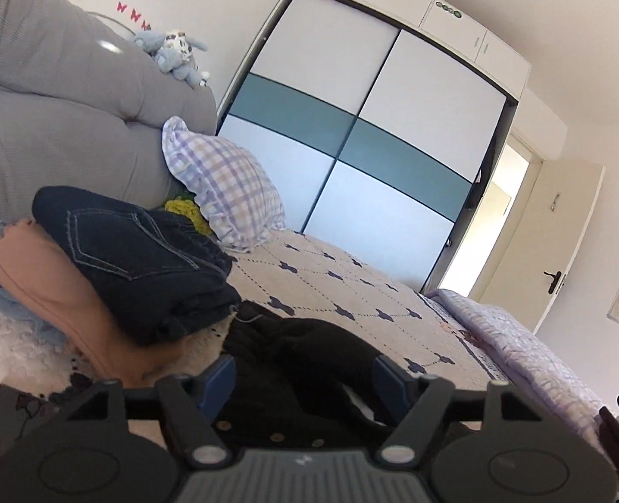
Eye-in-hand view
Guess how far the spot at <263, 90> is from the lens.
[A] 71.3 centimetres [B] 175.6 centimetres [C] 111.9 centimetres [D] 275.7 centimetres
[B]

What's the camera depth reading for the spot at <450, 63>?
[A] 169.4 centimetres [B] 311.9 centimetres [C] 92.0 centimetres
[A]

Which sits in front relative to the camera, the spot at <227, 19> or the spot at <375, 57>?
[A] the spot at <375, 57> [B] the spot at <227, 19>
[B]

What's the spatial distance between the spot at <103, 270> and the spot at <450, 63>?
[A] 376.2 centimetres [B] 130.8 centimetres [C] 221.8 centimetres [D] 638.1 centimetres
[C]

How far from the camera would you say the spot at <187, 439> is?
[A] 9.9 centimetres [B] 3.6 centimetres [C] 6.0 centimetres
[C]

